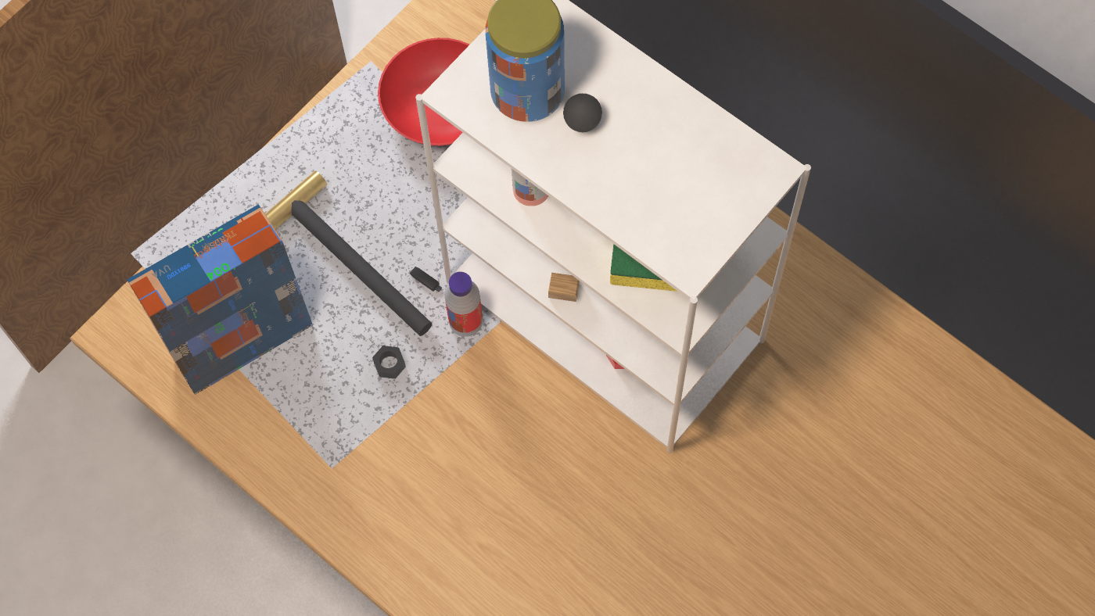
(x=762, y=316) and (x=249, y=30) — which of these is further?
(x=249, y=30)

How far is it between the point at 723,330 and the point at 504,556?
41.4 centimetres

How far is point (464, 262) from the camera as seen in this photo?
251.7 centimetres

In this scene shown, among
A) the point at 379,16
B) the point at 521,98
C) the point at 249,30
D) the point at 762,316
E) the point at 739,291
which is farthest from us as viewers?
the point at 379,16

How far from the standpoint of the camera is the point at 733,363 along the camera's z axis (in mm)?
2455

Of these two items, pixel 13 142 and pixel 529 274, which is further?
pixel 13 142

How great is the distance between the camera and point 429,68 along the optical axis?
8.630 feet

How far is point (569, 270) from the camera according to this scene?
2.137 meters

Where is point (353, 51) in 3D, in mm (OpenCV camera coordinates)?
(-367, -486, 3435)

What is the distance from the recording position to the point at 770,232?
7.054 feet

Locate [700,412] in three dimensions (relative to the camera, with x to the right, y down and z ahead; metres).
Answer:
(0.204, 0.140, 2.430)

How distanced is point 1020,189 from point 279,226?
100.3 cm

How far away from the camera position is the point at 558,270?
2323 millimetres

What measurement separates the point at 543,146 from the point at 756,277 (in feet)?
1.429

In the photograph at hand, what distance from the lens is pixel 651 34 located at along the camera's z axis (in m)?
2.699

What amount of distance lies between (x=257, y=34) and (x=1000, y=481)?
4.756 ft

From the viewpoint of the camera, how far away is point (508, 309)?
8.166 ft

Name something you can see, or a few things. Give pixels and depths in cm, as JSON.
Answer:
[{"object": "ball", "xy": [582, 112], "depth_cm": 197.4}, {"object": "jar", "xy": [525, 58], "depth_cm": 189.0}]
